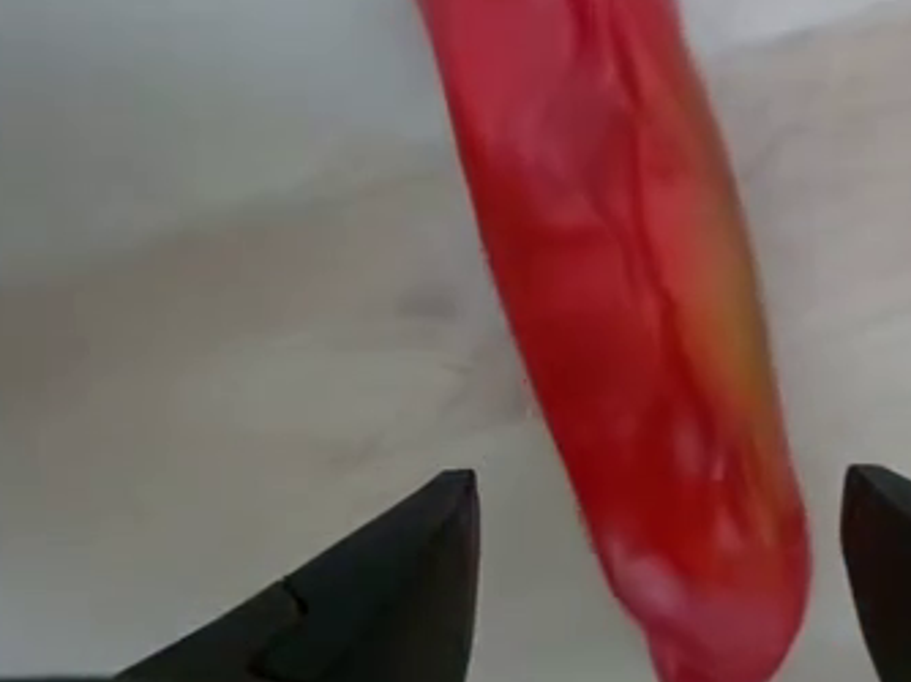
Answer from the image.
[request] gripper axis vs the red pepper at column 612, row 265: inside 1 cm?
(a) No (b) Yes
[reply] (a)
